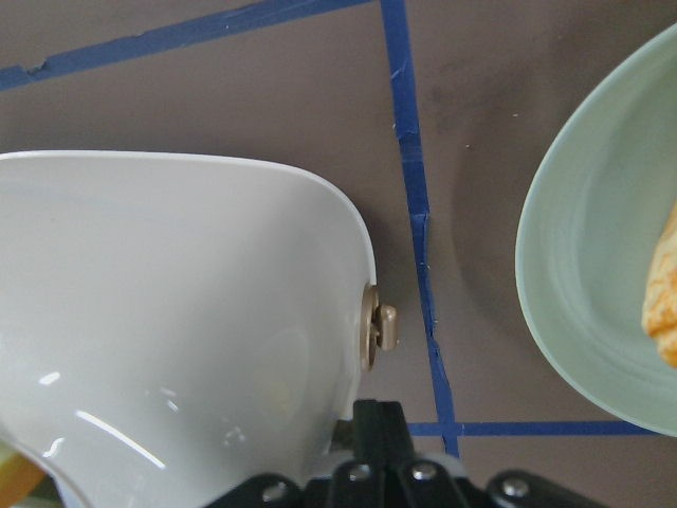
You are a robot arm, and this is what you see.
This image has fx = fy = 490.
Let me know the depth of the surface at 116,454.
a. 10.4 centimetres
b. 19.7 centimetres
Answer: b
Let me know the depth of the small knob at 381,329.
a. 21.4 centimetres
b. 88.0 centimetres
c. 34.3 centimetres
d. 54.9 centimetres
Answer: a
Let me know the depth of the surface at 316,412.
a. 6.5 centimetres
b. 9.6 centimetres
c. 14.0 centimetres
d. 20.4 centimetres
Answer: d
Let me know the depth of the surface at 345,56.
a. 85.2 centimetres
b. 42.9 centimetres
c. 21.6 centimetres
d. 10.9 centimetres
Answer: c
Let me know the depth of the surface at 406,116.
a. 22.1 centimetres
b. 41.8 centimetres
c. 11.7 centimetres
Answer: a
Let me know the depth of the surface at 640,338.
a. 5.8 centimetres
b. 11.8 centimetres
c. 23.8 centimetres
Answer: c
